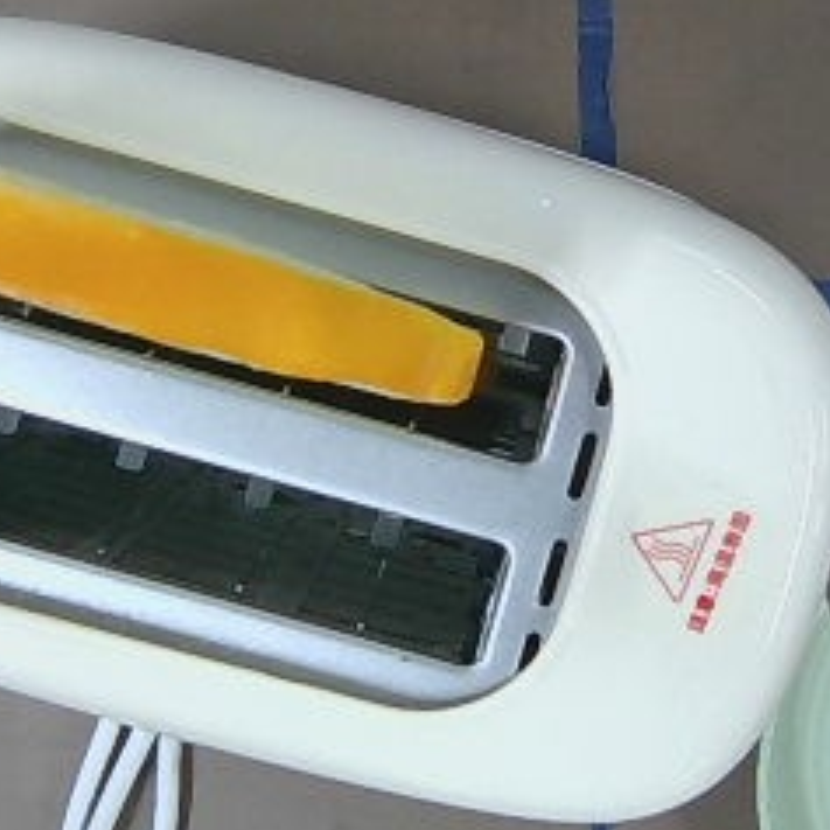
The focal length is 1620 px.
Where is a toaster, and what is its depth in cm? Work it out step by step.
Pixel: (534, 597)
Edges: (194, 739), (361, 95)
Apparent size = sqrt((361 - 194)**2 + (739 - 95)**2) = 665 px
Physical size ~ 13.0 cm
Distance from the camera = focal length * physical size / apparent size = 1620 * 13.0 / 665 = 31.7 cm
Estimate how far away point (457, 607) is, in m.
0.33
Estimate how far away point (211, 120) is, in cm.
30.5
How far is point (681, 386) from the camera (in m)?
0.31
